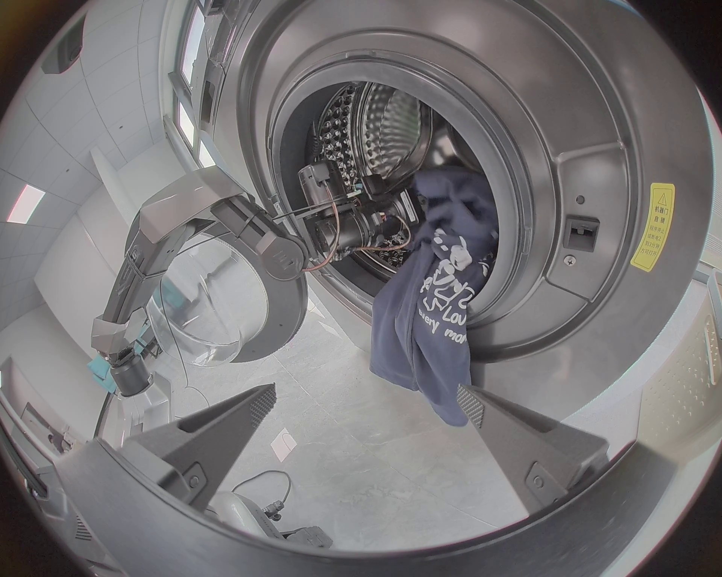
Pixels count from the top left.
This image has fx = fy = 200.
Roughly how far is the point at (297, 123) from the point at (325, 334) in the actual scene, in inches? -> 29.5 inches
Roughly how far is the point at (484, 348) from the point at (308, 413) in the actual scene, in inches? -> 22.5 inches
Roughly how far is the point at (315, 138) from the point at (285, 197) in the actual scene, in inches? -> 3.7 inches
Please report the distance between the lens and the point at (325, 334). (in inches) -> 31.8 inches
